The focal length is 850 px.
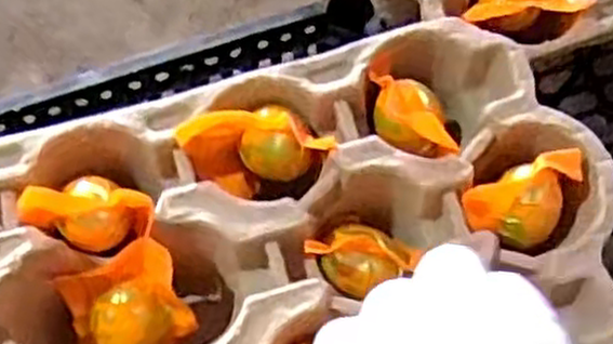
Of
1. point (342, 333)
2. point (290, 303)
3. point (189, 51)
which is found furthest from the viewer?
point (189, 51)

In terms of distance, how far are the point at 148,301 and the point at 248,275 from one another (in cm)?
5.7

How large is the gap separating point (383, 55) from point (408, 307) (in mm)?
175

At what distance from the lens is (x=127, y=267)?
457mm

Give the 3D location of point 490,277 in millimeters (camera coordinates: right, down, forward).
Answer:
(76, 44, 347)

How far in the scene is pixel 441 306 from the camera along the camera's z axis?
0.343 metres

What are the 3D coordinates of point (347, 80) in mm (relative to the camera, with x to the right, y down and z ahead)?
(23, -50, 467)

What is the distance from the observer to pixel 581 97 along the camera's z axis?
1.939 ft

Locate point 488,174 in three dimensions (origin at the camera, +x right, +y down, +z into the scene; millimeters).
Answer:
(101, 1, 470)

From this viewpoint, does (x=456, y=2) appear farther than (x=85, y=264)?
Yes

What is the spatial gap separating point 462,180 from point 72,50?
0.561m

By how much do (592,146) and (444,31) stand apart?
4.09 inches

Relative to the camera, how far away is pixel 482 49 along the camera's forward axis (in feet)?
1.566

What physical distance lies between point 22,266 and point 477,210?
0.236m

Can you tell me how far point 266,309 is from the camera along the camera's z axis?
0.424 m

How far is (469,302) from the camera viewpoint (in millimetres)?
340

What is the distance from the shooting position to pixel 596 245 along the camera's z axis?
43.1cm

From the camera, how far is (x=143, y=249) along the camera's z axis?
45.8 cm

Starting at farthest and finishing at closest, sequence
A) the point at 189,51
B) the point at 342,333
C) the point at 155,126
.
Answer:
the point at 189,51 → the point at 155,126 → the point at 342,333

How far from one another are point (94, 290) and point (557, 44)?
0.971 ft

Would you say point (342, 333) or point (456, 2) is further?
point (456, 2)

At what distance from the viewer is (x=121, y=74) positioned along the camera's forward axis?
1.933 ft

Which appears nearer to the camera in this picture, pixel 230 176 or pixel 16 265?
pixel 16 265
